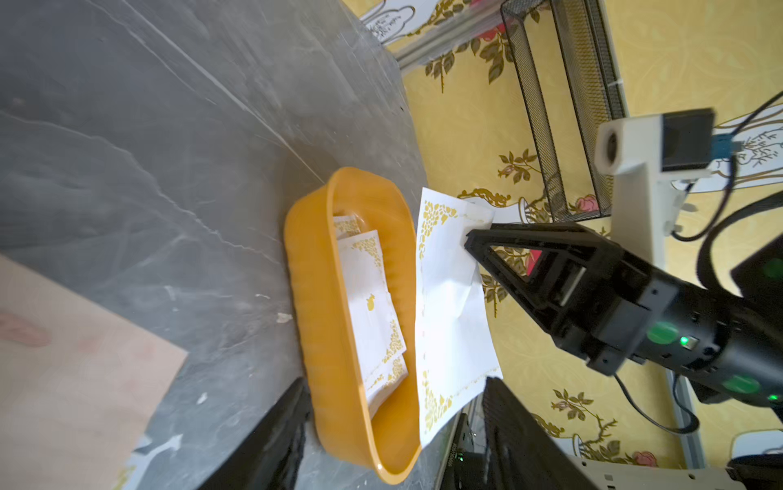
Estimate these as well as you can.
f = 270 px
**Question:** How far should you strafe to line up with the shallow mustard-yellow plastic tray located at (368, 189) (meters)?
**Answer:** The TCP must translate sideways to align with the shallow mustard-yellow plastic tray located at (368, 189), by 0.026 m left.

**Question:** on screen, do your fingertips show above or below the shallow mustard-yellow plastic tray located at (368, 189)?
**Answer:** In the 2D image, the fingertips are below the shallow mustard-yellow plastic tray located at (368, 189).

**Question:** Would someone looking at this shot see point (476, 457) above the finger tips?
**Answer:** No.

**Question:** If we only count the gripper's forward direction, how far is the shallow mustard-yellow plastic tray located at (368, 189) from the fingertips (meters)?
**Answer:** Counting only the direction the gripper points, the shallow mustard-yellow plastic tray located at (368, 189) is ahead of the jaw tips by 0.212 m.

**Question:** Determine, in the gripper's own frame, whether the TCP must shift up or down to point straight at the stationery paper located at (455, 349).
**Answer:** In the gripper's own frame, the vertical direction toward the stationery paper located at (455, 349) is down.

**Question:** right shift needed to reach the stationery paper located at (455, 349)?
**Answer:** yes

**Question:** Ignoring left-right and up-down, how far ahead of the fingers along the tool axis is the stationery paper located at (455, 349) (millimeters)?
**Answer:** Only counting the approach direction, the stationery paper located at (455, 349) is forward of the fingertip plane by 86 mm.

